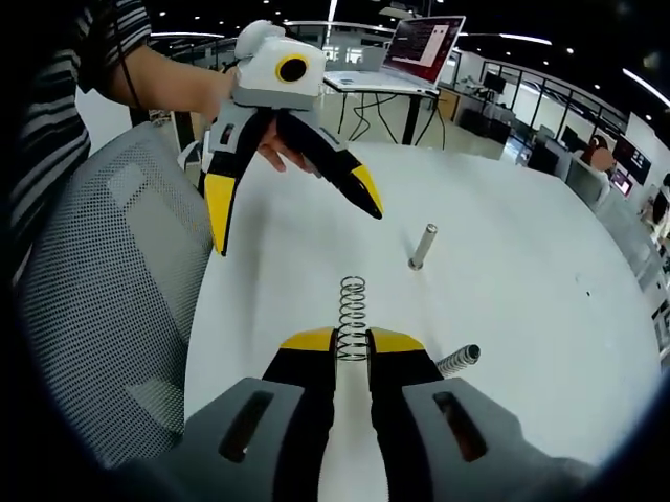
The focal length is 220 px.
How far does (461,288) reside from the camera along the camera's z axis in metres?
0.225

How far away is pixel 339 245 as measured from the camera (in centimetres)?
26.0

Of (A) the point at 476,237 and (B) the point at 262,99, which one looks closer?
(B) the point at 262,99

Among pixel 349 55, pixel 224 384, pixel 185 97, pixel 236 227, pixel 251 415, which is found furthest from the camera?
pixel 349 55

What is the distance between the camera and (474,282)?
0.760ft

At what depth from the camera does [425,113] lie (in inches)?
146.34

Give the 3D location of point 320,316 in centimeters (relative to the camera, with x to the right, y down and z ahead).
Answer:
(-2.1, 6.9, 19.2)

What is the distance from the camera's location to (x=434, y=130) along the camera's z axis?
317.5cm

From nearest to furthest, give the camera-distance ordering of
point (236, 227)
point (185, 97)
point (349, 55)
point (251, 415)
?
point (251, 415)
point (185, 97)
point (236, 227)
point (349, 55)

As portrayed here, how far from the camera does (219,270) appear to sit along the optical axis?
0.716ft

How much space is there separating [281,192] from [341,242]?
5.55 inches

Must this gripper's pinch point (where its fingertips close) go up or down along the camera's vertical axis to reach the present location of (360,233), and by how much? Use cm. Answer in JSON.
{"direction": "up", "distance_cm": 7.0}

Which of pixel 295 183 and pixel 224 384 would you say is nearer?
pixel 224 384

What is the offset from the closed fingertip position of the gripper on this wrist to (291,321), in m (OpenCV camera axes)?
(-0.051, 0.011, 0.060)

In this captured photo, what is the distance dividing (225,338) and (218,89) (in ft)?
0.783

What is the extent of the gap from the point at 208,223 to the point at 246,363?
18.8cm

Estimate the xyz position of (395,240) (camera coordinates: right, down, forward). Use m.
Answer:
(0.064, -0.001, 0.275)

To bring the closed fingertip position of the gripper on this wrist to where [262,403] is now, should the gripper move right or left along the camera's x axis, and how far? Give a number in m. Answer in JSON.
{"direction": "left", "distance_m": 0.030}

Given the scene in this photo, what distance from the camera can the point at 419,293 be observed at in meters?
0.218

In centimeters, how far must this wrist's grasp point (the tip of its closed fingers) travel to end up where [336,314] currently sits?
7.0

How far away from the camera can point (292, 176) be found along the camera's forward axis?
14.83 inches

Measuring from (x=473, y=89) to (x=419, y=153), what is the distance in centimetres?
492.5

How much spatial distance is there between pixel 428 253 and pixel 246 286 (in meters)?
0.213

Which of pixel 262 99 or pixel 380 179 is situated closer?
pixel 262 99

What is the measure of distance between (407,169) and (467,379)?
39.6 cm

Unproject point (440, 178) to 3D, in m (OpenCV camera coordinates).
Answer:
(0.201, -0.131, 0.427)

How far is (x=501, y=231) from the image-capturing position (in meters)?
0.316
